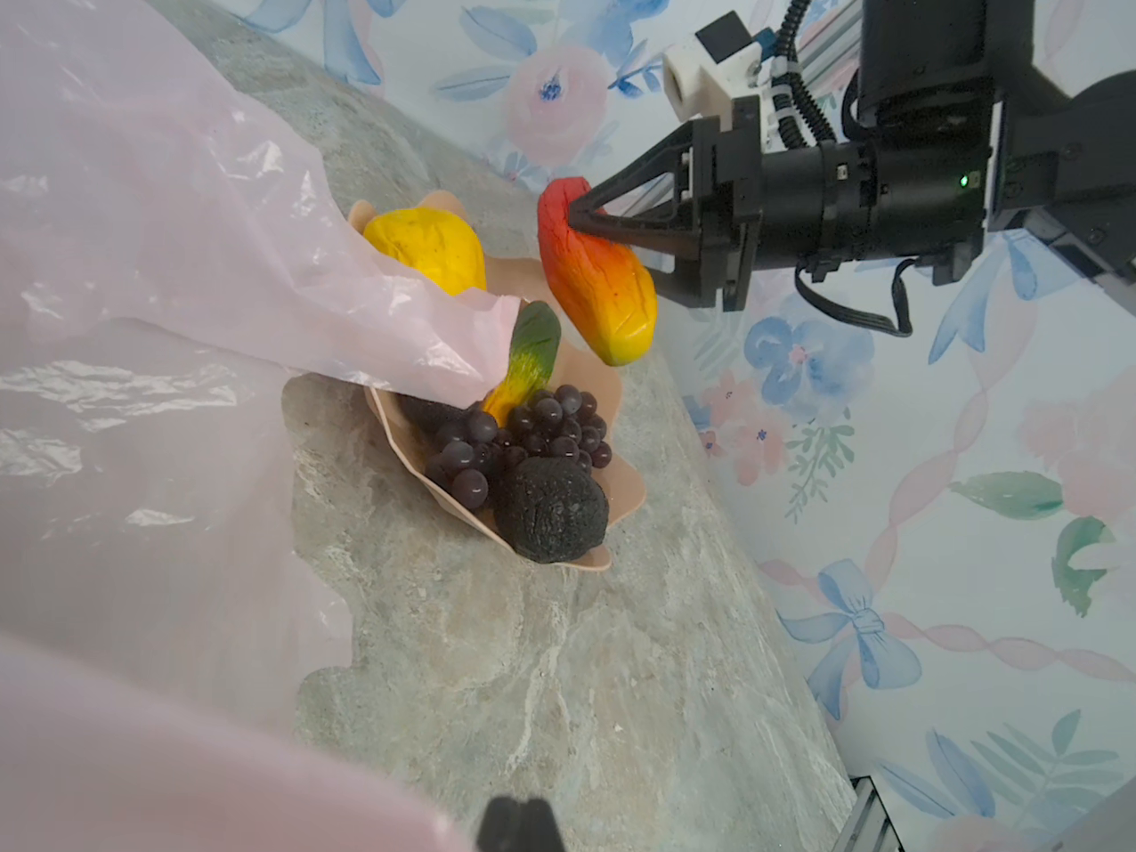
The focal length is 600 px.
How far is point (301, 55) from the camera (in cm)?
49.0
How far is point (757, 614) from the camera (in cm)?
67.0
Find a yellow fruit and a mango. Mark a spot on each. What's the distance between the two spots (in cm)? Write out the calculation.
Yellow fruit: at (429, 239), depth ≈ 31.6 cm
Mango: at (596, 277), depth ≈ 35.3 cm
Gap across the image ≈ 9.3 cm
Depth gap = 35.3 - 31.6 = 3.7 cm
Total distance = √(gap across the image² + depth gap²) = √(9.3² + 3.7²) = 10.0 cm
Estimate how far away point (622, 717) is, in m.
0.423
